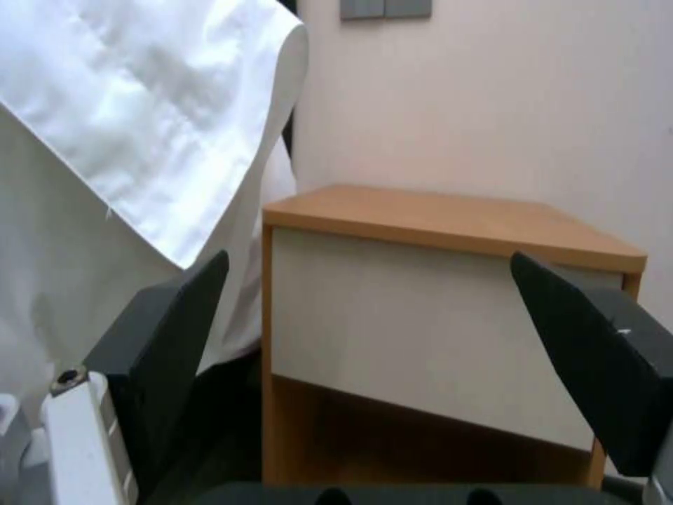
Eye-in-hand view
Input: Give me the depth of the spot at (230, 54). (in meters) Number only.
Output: 0.189
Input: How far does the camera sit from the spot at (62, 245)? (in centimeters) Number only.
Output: 20.5
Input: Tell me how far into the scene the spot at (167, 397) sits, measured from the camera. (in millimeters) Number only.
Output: 85
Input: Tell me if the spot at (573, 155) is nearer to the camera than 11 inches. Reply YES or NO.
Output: NO
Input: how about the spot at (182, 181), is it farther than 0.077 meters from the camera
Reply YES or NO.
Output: YES
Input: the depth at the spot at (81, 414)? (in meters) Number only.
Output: 0.064
